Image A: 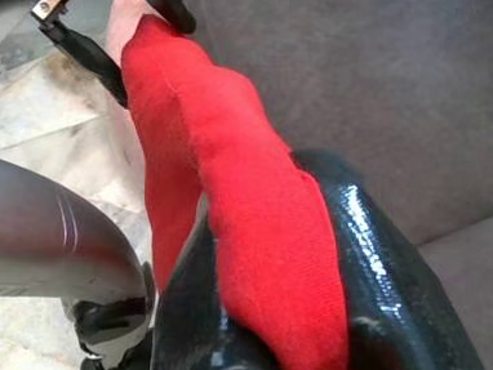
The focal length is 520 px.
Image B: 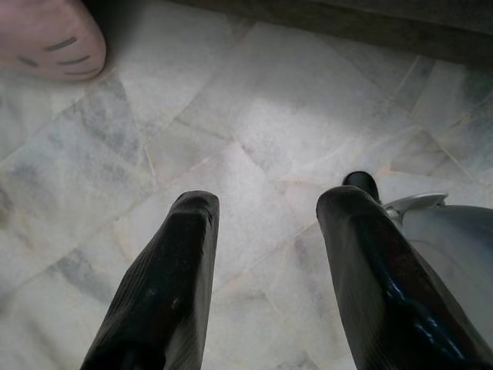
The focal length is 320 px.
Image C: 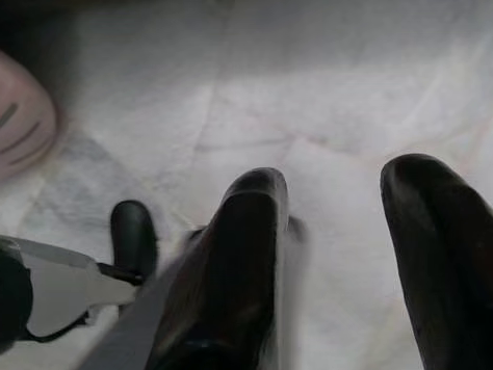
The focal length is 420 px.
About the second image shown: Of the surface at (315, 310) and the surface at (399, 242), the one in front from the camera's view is the surface at (399, 242).
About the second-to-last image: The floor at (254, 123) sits 26.0 inches from the camera.
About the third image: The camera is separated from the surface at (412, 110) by 23.3 inches.
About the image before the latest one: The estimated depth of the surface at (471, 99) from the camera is 22.6 inches.
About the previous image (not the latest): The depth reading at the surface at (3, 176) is 32.5 inches.
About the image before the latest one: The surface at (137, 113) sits 28.5 inches from the camera.
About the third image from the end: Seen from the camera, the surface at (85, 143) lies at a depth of 45.8 inches.
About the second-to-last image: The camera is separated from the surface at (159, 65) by 27.9 inches.
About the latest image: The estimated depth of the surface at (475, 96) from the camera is 22.8 inches.
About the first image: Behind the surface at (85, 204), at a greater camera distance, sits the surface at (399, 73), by 4.9 inches.
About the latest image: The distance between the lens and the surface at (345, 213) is 24.2 inches.
